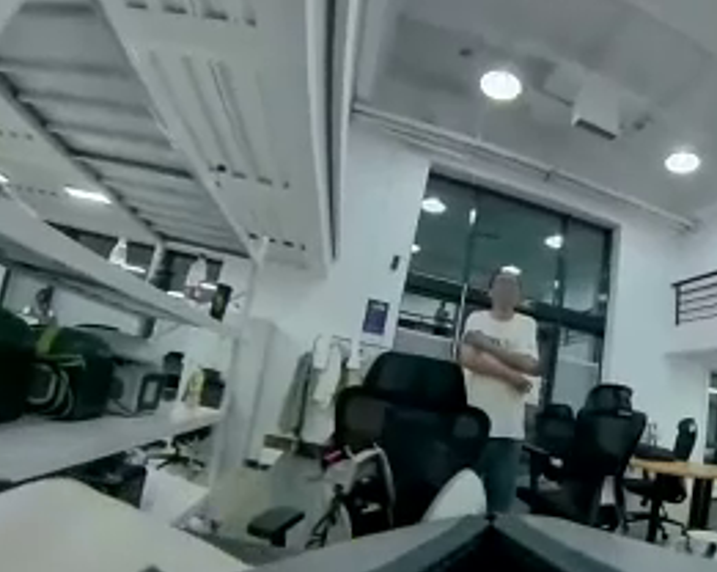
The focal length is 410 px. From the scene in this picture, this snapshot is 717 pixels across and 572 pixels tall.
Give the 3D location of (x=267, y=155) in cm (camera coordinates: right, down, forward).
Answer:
(-76.7, -106.6, 346.8)

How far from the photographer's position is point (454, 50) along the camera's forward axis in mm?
5525

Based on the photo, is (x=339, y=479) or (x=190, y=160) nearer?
(x=339, y=479)

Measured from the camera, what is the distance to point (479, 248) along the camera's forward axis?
6230 millimetres

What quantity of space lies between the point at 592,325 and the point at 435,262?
278.2 cm

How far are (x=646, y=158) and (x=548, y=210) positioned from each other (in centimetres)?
196.1

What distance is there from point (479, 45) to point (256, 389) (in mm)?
5498

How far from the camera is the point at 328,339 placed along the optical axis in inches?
214.45

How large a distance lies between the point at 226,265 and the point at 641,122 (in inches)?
253.85

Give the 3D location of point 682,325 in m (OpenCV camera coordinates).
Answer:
(5.234, 0.607, 5.356)

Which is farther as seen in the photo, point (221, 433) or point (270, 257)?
point (270, 257)

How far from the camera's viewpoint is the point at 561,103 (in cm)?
521.0

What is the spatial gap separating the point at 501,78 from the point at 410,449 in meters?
4.860

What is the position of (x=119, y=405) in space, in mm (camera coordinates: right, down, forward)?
(-837, 389, 1385)

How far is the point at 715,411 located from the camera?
16.997 feet

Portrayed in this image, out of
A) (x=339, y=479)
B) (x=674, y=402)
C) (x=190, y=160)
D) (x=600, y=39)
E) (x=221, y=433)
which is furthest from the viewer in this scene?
(x=674, y=402)

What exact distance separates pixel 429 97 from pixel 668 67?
11.658 ft

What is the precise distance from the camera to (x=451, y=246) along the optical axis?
6227mm

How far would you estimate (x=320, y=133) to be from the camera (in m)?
2.717

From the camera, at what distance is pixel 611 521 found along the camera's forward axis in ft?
5.557

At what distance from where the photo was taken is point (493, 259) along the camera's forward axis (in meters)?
6.183

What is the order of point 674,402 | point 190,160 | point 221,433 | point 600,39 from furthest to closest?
point 674,402
point 600,39
point 221,433
point 190,160

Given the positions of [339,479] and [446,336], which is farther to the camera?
[446,336]
